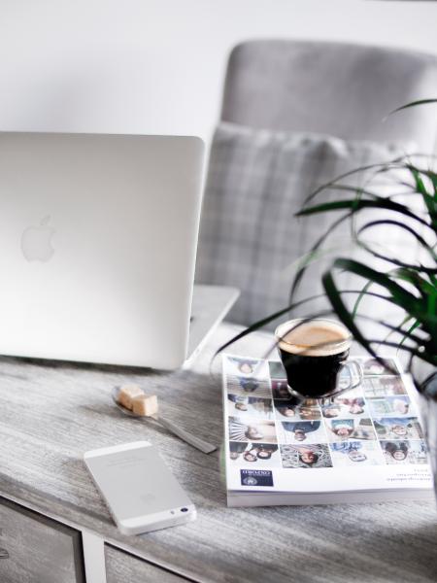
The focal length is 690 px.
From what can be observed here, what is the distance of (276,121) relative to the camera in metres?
1.71

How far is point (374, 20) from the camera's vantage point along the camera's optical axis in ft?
6.36

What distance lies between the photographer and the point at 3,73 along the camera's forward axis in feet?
8.64

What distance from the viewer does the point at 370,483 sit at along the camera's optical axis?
2.49 feet

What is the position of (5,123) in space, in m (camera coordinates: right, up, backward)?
(-0.83, 0.65, -2.67)

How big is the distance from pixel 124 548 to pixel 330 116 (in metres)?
1.21

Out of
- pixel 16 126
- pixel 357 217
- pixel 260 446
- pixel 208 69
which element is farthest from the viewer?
pixel 16 126

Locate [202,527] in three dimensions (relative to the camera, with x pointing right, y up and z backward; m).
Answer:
(-0.02, -0.25, -0.72)

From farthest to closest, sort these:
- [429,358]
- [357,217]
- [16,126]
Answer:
[16,126] → [357,217] → [429,358]

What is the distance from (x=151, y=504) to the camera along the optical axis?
736mm

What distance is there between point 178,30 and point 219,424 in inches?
66.9

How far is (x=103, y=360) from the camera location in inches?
40.7

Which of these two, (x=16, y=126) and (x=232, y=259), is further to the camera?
(x=16, y=126)

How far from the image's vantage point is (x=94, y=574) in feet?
2.65

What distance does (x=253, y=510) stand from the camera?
0.75m

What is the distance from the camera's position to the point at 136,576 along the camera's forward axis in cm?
76

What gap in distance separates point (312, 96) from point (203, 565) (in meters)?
1.27

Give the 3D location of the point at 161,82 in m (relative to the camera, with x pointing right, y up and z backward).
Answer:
(-0.19, 0.71, -2.34)

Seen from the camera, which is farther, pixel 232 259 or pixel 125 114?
pixel 125 114

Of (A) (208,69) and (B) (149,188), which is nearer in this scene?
(B) (149,188)

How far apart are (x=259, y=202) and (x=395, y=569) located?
1.07 meters

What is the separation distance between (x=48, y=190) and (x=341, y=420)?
516 millimetres

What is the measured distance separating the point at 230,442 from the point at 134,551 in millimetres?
168
